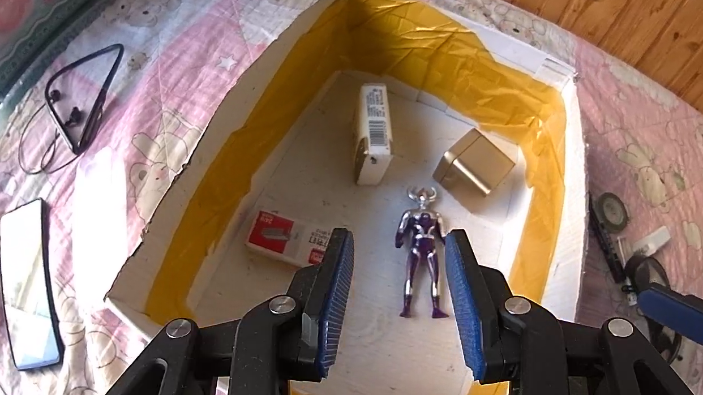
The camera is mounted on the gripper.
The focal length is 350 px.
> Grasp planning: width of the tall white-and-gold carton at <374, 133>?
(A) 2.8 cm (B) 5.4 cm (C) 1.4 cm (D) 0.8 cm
(A)
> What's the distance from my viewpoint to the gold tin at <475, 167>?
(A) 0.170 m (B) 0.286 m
(B)
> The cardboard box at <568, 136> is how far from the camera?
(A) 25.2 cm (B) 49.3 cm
(A)
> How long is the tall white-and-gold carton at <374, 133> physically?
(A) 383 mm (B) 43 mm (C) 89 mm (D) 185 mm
(C)
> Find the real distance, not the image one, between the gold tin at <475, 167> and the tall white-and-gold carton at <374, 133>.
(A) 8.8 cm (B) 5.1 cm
(A)
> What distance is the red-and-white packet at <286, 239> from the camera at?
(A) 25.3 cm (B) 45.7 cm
(A)
